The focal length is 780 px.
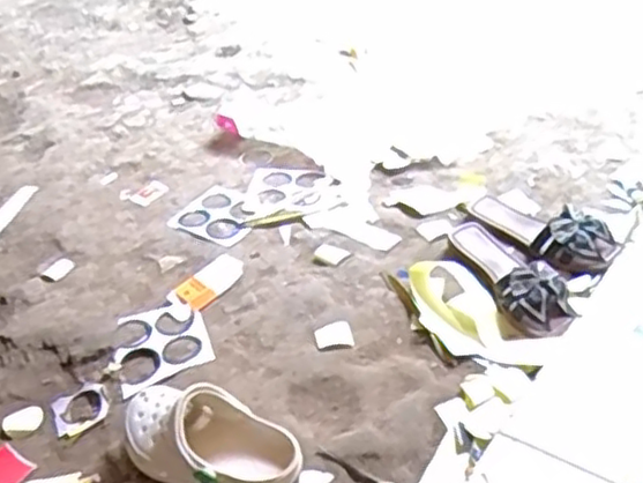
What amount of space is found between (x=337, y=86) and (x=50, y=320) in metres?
0.793

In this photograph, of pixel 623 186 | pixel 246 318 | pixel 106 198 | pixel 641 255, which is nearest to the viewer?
pixel 641 255

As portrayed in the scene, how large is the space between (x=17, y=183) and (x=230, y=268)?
1.654 feet

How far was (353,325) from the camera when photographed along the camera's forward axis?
3.570 feet

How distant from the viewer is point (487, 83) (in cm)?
159.9

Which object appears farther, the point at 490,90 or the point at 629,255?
the point at 490,90

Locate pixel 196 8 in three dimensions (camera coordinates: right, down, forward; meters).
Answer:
(-0.322, -0.601, 2.034)

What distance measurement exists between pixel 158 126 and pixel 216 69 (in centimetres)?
25.5

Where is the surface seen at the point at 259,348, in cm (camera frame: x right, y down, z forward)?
(-8.7, 14.9, 109.5)

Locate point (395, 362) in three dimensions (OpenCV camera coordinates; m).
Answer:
(0.097, 0.159, 1.029)

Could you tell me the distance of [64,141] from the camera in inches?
61.76

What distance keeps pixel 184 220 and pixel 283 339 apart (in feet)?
1.142

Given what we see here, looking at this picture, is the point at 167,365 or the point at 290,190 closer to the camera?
the point at 167,365

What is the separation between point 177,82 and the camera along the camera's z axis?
5.760 ft

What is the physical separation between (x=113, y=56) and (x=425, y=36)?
0.745 meters

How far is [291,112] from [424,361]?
72.7 cm

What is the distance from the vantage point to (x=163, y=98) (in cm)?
169.5

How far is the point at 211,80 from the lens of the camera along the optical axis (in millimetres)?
1724

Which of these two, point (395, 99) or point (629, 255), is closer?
point (629, 255)

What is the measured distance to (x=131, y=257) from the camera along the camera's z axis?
1.271 metres

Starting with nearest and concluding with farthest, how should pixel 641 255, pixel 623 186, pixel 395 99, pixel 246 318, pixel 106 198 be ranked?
pixel 641 255
pixel 246 318
pixel 623 186
pixel 106 198
pixel 395 99

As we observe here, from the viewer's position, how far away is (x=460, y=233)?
3.970 ft

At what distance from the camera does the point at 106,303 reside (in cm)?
119.1
